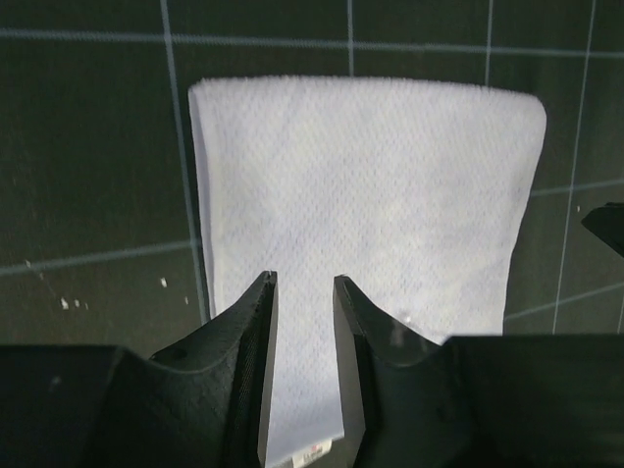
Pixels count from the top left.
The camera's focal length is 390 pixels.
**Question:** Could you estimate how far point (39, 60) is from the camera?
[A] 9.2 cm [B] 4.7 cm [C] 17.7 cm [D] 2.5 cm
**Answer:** [C]

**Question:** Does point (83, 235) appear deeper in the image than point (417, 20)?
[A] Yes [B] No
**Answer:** [B]

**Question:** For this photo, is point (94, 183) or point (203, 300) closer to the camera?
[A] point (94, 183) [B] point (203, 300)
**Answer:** [A]

